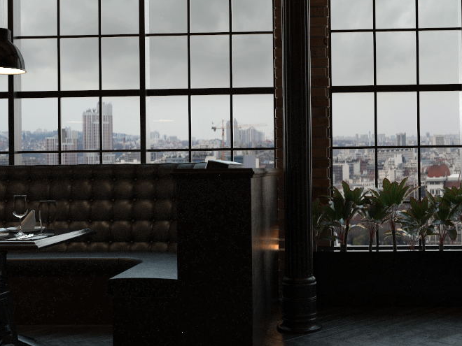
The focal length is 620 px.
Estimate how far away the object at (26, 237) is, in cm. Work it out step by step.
Endpoints: (7, 237), (51, 236)
Physical size ≈ 25.7 cm
Apparent size = √((51 - 7)² + (237 - 236)²) = 44 px
Depth = focal length × physical size / apparent size = 620 × 25.7 / 44 = 362.1 cm
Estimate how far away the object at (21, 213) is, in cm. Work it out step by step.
Endpoints: (20, 194), (20, 236)
Physical size ≈ 26.0 cm
Apparent size = 236 - 194 = 42 px
Depth = focal length × physical size / apparent size = 620 × 26.0 / 42 = 383.8 cm
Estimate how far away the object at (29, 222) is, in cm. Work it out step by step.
Endpoints: (30, 210), (30, 231)
Physical size ≈ 14.3 cm
Apparent size = 231 - 210 = 21 px
Depth = focal length × physical size / apparent size = 620 × 14.3 / 21 = 422.2 cm
